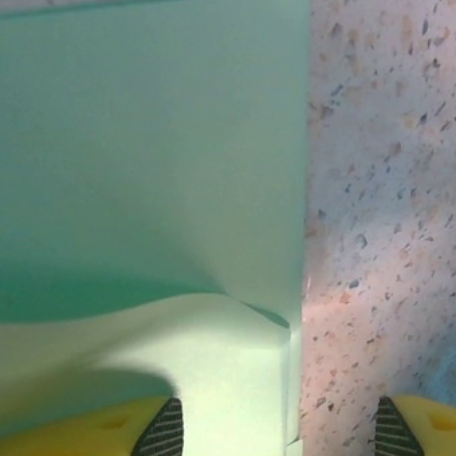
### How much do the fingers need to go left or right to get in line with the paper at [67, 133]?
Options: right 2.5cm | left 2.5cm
left 2.5cm

